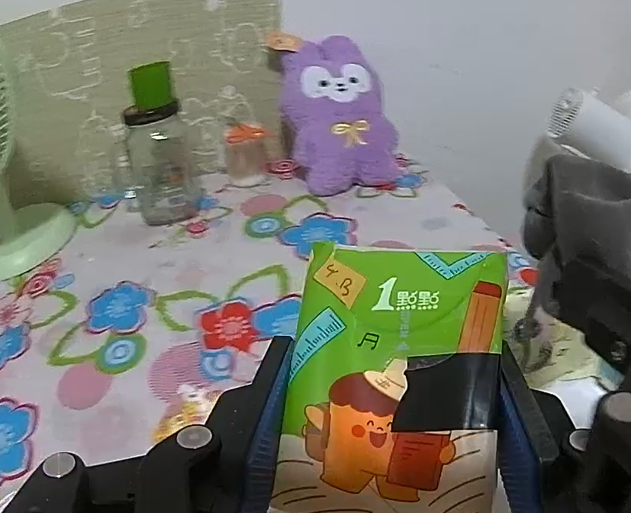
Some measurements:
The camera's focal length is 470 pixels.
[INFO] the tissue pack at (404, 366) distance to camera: 0.102 meters
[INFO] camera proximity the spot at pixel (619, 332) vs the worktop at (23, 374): The spot at pixel (619, 332)
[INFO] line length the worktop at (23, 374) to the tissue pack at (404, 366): 0.389 meters
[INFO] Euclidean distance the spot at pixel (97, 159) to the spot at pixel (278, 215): 0.306 meters
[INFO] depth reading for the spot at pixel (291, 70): 0.585 meters
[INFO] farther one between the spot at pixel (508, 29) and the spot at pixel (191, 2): The spot at pixel (508, 29)
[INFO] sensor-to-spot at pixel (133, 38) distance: 0.558 meters
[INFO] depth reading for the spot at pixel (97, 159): 0.630 meters
